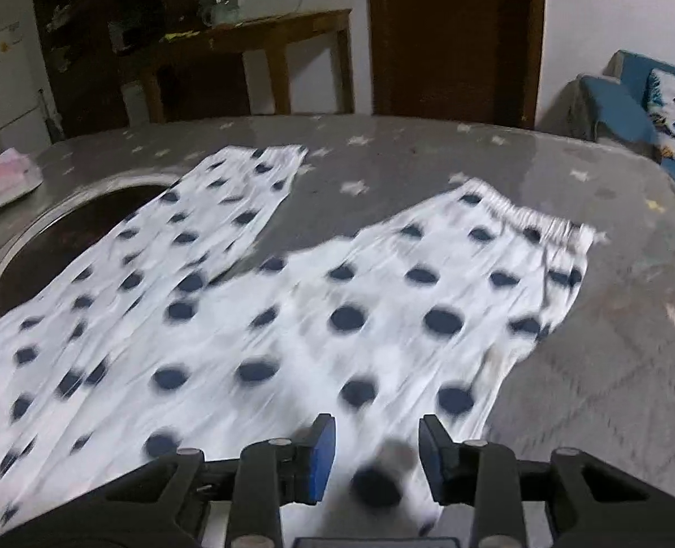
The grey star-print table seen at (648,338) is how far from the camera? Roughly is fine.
21 centimetres
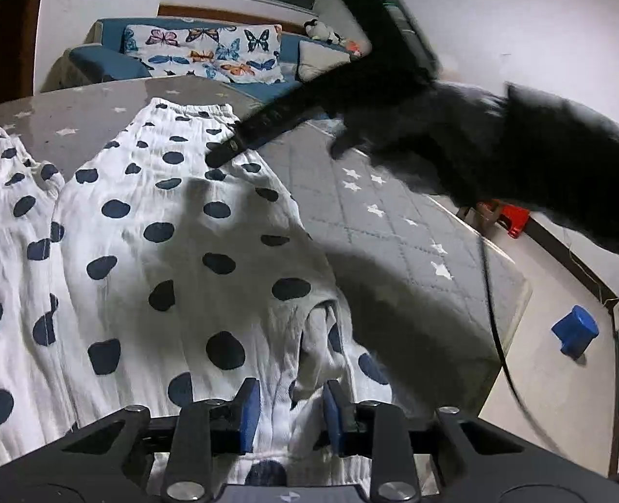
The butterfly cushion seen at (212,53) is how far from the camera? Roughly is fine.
198 centimetres
